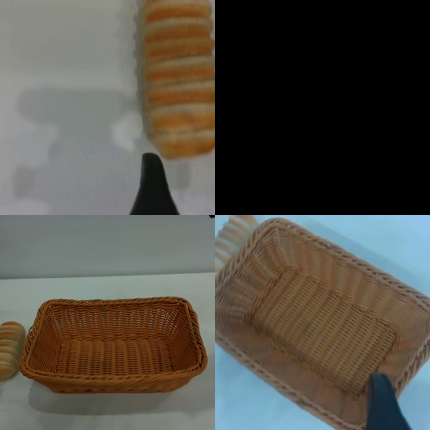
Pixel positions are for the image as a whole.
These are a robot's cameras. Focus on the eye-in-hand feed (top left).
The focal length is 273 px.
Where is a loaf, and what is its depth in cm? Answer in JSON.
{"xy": [180, 76], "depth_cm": 21.8}
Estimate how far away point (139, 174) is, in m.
0.10
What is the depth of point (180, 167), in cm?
25.4
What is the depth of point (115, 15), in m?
0.25
